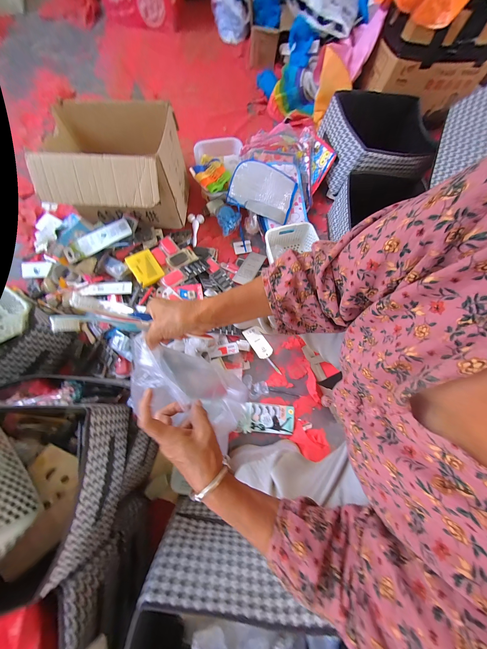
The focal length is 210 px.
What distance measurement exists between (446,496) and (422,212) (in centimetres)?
21.0

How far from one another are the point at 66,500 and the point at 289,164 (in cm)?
125.8

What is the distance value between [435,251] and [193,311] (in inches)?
9.73

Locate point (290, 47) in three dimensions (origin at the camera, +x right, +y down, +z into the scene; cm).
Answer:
(23.1, -135.2, 102.5)

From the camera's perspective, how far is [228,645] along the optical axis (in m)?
0.423

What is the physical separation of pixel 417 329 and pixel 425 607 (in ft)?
0.692

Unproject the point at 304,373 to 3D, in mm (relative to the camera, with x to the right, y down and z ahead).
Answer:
(223, 180, 769)

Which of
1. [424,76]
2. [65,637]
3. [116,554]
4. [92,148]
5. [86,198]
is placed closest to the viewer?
[65,637]

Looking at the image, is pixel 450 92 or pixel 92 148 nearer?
pixel 92 148

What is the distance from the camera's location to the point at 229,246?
0.873 m

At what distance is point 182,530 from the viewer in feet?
1.519

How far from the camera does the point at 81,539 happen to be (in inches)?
15.05

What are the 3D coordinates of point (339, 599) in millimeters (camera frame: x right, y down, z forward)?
(94, 270, 206)

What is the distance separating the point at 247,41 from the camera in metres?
1.105

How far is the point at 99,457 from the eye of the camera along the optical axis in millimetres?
417

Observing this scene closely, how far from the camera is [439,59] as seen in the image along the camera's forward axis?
80.7 centimetres

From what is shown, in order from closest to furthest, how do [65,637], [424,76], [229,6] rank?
[65,637] → [424,76] → [229,6]

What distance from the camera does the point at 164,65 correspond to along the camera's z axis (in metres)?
1.063

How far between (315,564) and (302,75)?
1656 millimetres

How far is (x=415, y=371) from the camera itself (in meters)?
0.187

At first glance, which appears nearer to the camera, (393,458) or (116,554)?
(393,458)

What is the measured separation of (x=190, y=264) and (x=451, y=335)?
75.5 centimetres

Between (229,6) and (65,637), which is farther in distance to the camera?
(229,6)
